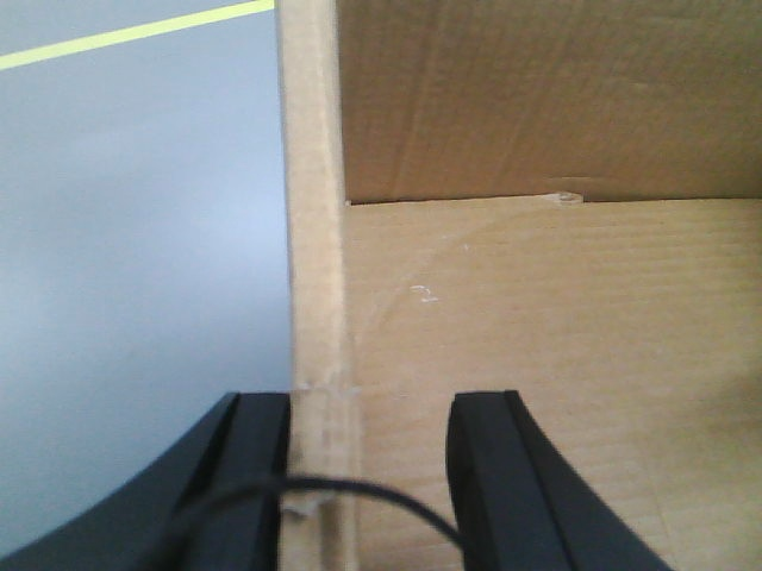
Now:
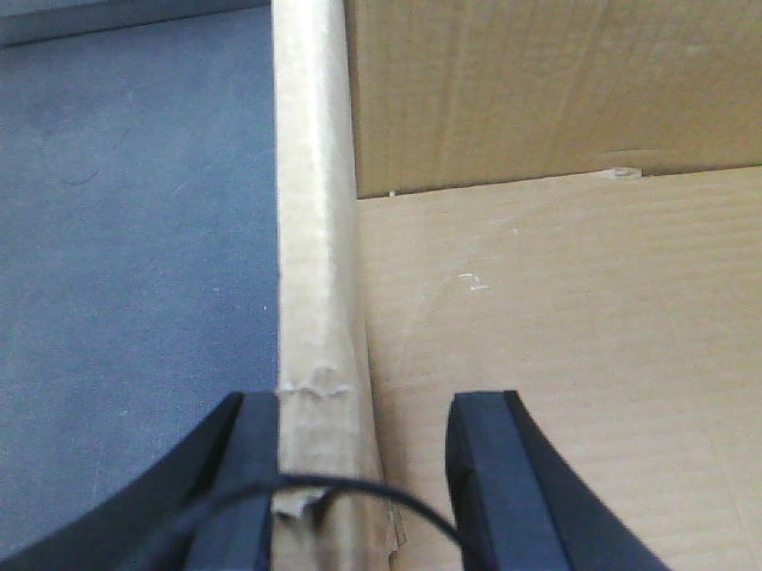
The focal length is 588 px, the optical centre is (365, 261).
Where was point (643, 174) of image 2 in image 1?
[584, 200]
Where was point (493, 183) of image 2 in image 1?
[447, 200]
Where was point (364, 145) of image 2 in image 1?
hidden
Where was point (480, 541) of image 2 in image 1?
on the gripper
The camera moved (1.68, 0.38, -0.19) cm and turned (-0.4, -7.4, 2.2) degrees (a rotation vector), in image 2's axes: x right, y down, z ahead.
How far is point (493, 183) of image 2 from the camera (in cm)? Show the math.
In image 1: (447, 200)
Lens distortion: small
With the camera's turn undone = (447, 200) rotated by (0.4, 7.4, -2.2) degrees = (524, 189)
Disparity in x = 524 − 493 = 31 px
Pixels from centre = 524 − 365 = 159 px
Depth = (focal length × move right − pixels from centre × move ahead) / disparity = (588 × 1.68 − 159 × (-0.19)) / 31 = (987.84 − (-30.21)) / 31 = 1018.05 / 31 = 32.8 cm
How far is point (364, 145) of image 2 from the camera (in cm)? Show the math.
In image 1: hidden, so can't triangulate
Estimated depth ≈ 29.2 cm
